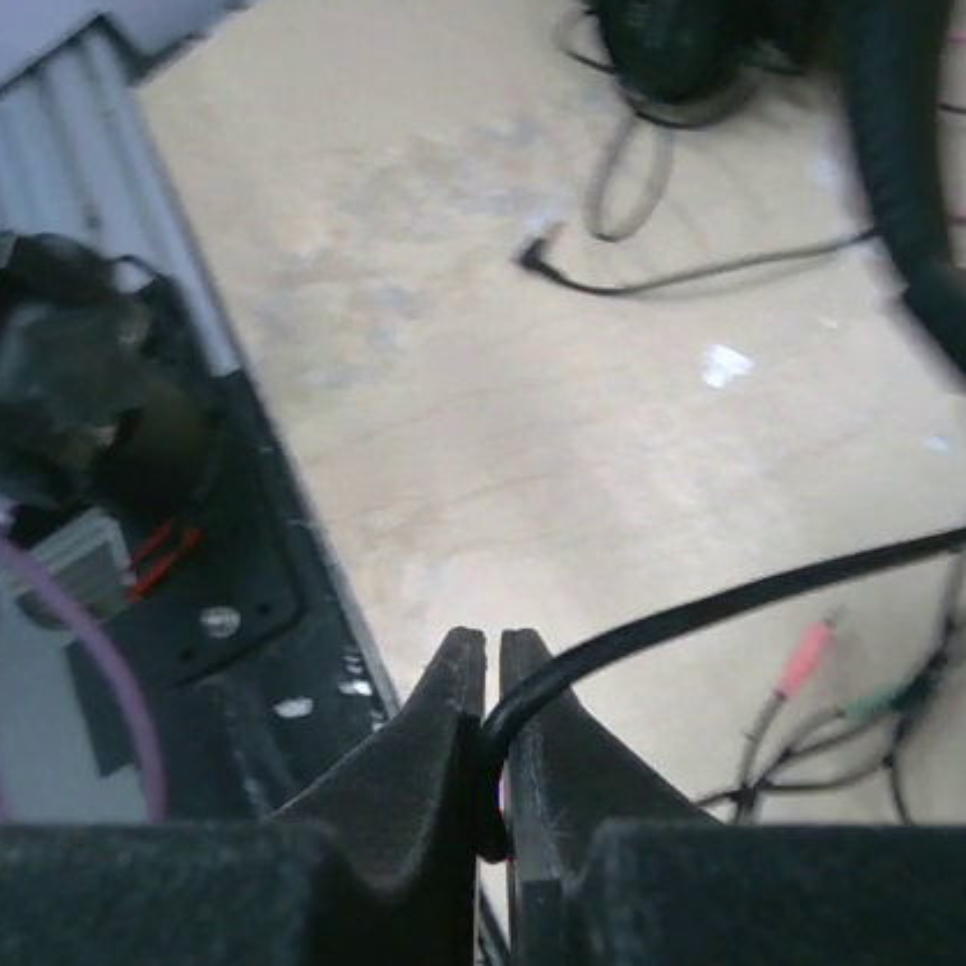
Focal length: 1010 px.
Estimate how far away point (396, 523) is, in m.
0.428
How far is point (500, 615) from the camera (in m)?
0.402
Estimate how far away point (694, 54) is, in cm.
39.9
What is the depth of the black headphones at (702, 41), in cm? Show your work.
Real span ≈ 8.7 cm
Endpoints: (602, 41), (814, 41)
Apparent span = 814 − 602 = 212 px
Distance = focal length × real span ÷ apparent span = 1010 × 8.7 ÷ 212 = 41.4 cm
